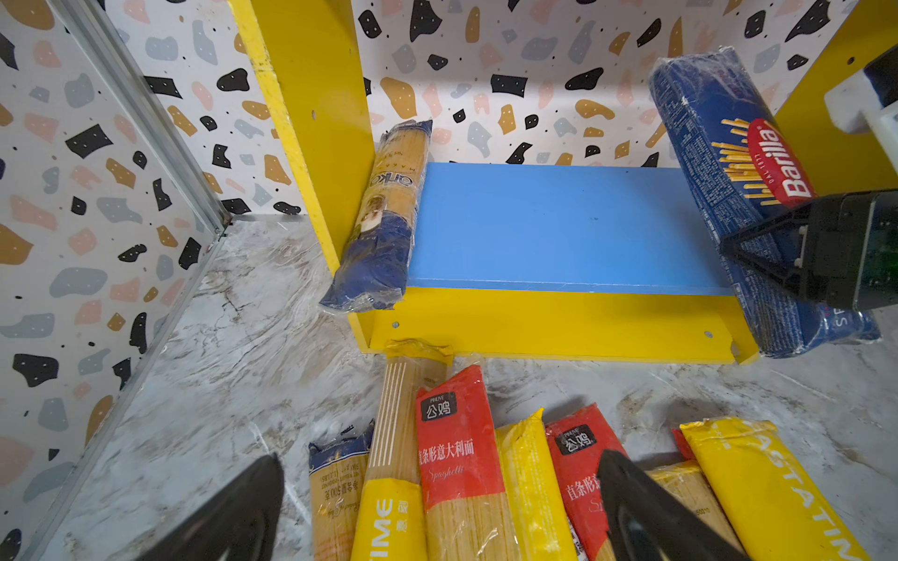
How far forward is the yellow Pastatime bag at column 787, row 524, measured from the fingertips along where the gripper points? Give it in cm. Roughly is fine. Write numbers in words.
Nine centimetres.

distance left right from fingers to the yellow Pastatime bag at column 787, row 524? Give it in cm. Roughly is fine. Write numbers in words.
Twenty-nine centimetres right.

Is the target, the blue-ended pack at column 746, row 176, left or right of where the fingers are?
Right.

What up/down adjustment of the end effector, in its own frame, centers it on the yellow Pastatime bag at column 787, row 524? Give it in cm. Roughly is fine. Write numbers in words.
Nineteen centimetres down.

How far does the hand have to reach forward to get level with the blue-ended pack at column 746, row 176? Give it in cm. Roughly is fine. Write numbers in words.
Twenty-one centimetres.

